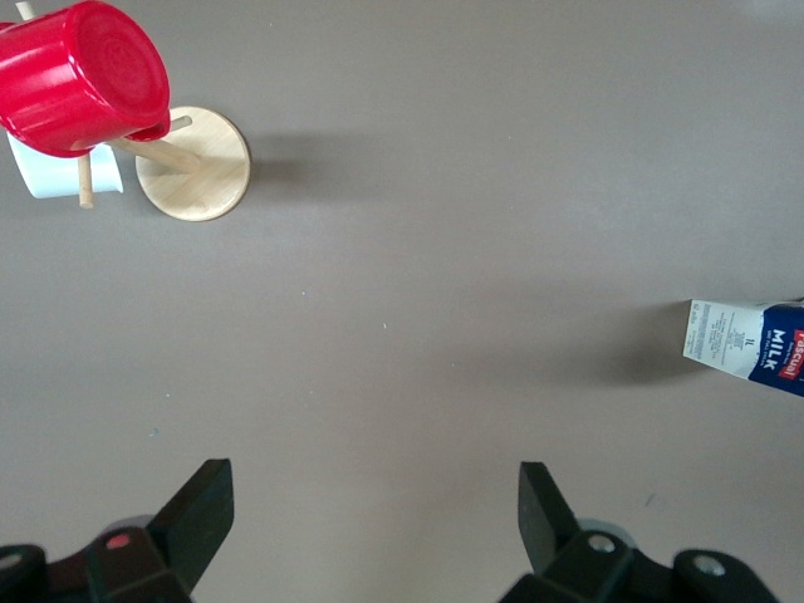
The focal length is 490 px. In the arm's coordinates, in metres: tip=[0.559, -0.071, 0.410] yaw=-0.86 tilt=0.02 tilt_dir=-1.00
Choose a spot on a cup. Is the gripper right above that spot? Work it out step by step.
Cup: pixel (82, 69)
Where the gripper would land: (391, 327)
Error right in the image: about -0.152 m
Error up in the image: about 0.180 m
Image right, in the arm's axes = (cos(yaw), sin(yaw)) = (cos(-0.86), sin(-0.86)) = (0.652, -0.758)
Image up, in the arm's axes = (-sin(yaw), cos(yaw)) = (0.758, 0.652)
Move = error right * image right + error up * image up = -0.152 * (0.652, -0.758) + 0.180 * (0.758, 0.652) = (0.037, 0.233) m
Goal = tip + move = (0.559, -0.071) + (0.037, 0.233) = (0.596, 0.162) m
Length of the move = sqrt(0.037^2 + 0.233^2) = 0.236 m
Lined up (within 0.02 m)? 0.236 >= 0.02, so no
